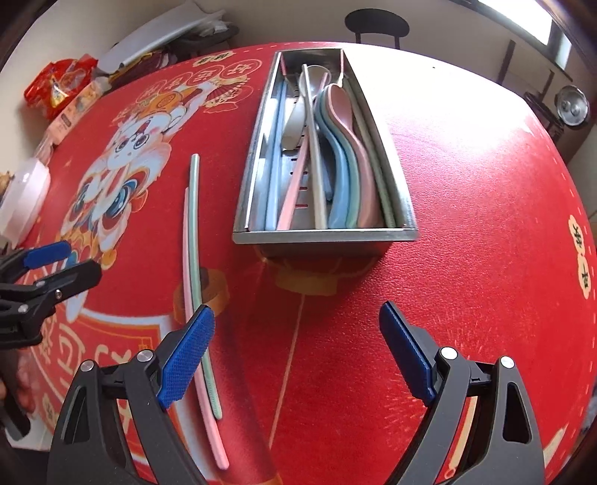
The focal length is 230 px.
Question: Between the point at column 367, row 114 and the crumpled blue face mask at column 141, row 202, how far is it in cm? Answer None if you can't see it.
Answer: None

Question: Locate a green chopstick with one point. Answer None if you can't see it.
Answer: column 194, row 224

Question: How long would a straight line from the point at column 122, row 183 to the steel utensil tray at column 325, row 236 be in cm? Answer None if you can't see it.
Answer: 25.6 cm

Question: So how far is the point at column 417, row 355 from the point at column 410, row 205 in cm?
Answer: 7.8 cm

